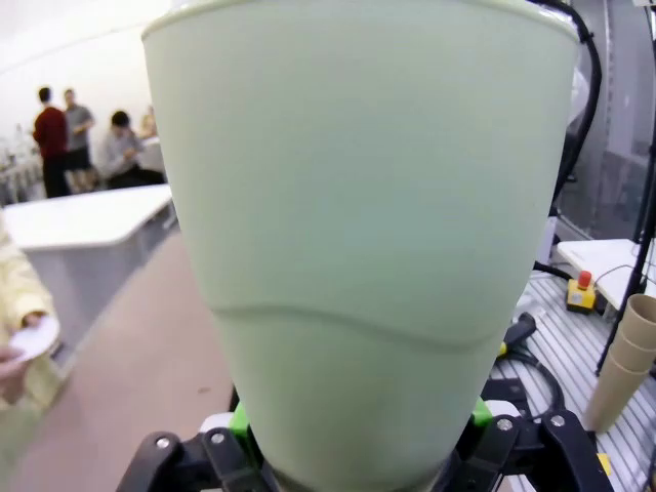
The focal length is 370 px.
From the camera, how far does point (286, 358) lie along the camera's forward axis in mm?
72

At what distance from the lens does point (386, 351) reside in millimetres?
67

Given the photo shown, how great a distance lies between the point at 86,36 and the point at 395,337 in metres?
4.84

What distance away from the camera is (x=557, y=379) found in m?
0.62

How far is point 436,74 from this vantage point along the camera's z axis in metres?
0.05

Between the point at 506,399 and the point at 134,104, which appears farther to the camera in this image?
the point at 134,104

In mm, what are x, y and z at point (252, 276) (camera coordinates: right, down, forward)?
(-13, 4, 65)

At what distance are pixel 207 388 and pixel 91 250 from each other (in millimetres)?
928

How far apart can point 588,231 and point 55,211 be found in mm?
3979

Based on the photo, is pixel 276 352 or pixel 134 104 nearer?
pixel 276 352

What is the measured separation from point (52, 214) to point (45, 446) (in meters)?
1.30

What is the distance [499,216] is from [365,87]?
0.03 meters

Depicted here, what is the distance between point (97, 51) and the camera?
3274 millimetres

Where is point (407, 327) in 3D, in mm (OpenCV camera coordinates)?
(14, 13, 65)

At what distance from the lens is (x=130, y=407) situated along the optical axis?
0.43m

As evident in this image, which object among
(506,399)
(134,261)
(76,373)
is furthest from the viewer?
(134,261)

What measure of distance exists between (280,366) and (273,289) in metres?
0.02

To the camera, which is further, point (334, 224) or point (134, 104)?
point (134, 104)

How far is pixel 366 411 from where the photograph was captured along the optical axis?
76mm

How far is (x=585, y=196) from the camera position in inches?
114.89

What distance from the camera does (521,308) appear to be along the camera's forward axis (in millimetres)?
817

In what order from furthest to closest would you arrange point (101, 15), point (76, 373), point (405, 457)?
1. point (101, 15)
2. point (76, 373)
3. point (405, 457)

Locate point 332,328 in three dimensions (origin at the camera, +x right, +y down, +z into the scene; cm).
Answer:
(0.1, 1.3, 6.6)
